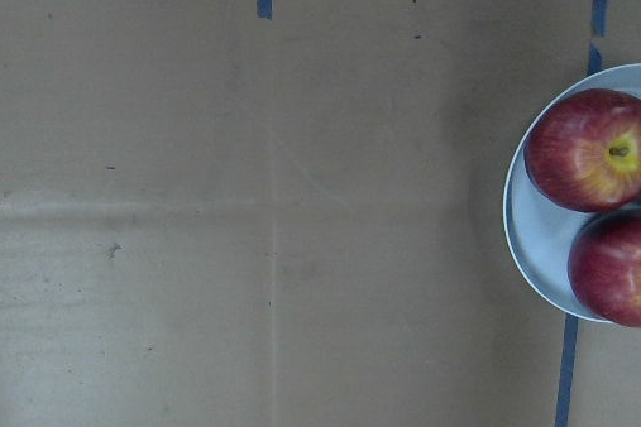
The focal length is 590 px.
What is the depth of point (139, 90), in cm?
42.2
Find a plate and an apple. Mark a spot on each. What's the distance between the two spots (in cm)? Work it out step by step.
Plate: pixel (541, 229), depth ≈ 43.4 cm
Apple: pixel (583, 145), depth ≈ 36.2 cm
Gap across the image ≈ 4.5 cm
Depth gap = 43.4 − 36.2 = 7.2 cm
Straight-line distance = √(gap across the image² + depth gap²) = √(4.5² + 7.2²) = 8.5 cm
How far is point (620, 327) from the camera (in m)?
0.456
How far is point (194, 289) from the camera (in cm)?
45.2
